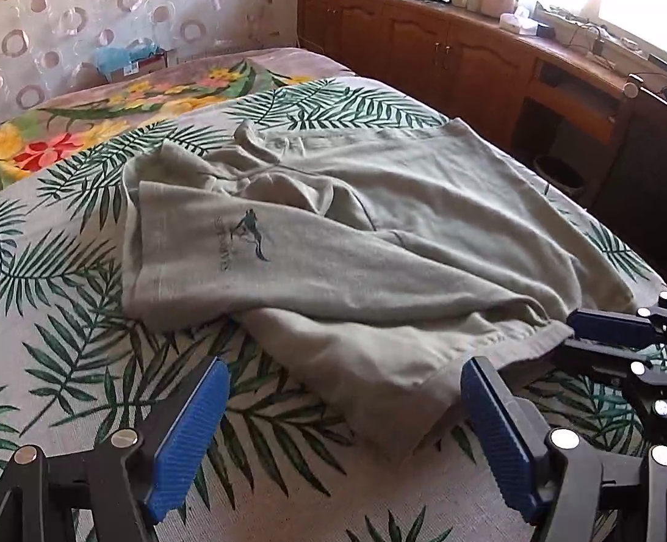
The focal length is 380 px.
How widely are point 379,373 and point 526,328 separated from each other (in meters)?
0.090

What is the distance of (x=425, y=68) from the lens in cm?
139.2

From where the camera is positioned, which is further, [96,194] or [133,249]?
[96,194]

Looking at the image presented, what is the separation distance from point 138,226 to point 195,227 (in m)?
0.046

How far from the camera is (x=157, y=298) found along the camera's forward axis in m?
0.185

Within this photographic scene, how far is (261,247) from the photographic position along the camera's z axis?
0.203 metres

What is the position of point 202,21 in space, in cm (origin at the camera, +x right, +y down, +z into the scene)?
(-70.2, -132.0, 159.8)

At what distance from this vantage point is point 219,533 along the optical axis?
0.403ft

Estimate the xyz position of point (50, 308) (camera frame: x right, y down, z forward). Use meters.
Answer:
(-0.179, 0.024, 0.189)

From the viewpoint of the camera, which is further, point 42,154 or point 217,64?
point 217,64

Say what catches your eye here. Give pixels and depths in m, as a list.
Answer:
- leaf-print bed (67, 346): 0.173 m

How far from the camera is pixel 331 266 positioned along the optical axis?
7.82 inches

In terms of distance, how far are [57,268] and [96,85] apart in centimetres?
191.8

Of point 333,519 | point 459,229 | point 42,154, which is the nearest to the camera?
point 333,519

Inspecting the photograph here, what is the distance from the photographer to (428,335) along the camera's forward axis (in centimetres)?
17.6

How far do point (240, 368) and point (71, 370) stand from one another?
98 millimetres

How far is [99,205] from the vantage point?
0.256 m

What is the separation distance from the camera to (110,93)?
1.032 m
